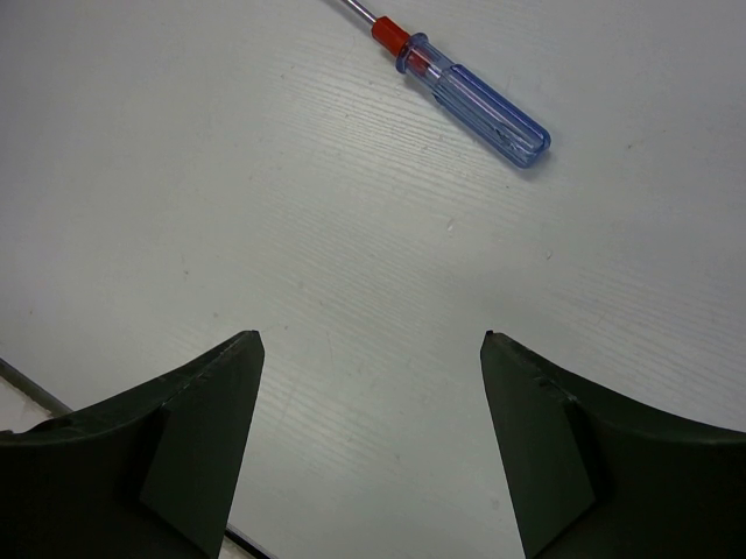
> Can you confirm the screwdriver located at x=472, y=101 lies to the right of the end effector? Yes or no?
Yes
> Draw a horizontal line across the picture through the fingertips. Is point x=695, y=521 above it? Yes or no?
No
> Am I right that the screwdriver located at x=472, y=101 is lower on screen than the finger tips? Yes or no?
No
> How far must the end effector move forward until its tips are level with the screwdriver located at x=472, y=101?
About 5.7 inches
